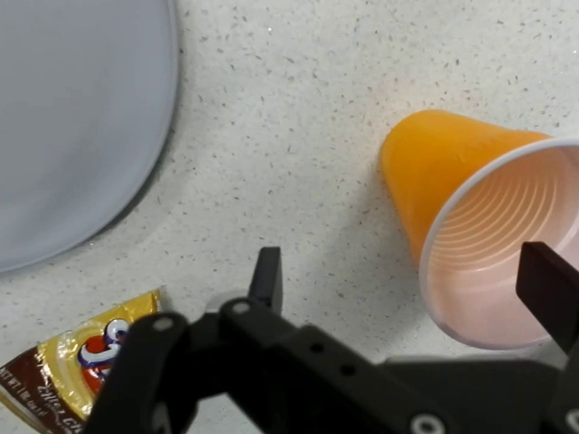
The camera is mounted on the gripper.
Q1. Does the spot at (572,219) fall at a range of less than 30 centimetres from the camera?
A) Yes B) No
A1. A

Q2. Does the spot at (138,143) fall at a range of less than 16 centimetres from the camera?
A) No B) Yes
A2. A

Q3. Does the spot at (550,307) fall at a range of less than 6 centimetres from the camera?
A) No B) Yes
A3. A

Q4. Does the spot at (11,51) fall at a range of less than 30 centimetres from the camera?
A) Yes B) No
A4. A

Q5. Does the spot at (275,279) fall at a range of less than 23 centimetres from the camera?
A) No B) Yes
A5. B

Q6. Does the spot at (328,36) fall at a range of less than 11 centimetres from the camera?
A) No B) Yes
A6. A

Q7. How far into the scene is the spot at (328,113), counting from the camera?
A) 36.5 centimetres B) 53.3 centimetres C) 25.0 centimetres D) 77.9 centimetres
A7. C

